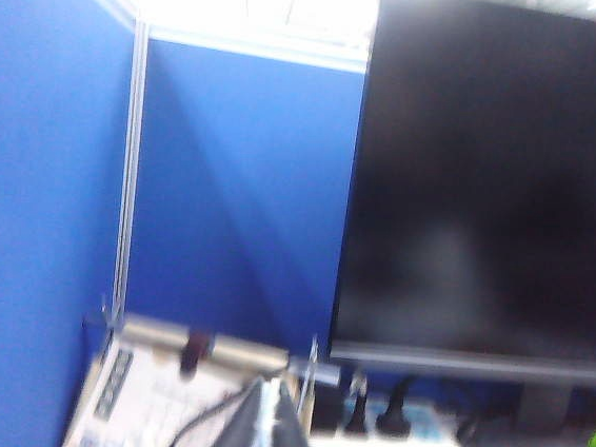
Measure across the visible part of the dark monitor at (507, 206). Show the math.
True size ≈ 36.2 cm
Endpoints: (484, 376), (534, 10)
Apparent size = sqrt((534 - 484)^2 + (376 - 10)^2) = 369 px
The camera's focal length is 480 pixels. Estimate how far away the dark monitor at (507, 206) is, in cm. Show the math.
Depth = focal length * true size / apparent size = 480 * 36.2 / 369 = 47.1 cm
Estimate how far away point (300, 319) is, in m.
0.62
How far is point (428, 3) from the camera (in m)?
0.44
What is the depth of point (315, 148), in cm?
58.8
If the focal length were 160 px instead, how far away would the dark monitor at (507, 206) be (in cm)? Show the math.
Depth = focal length * true size / apparent size = 160 * 36.2 / 369 = 15.7 cm
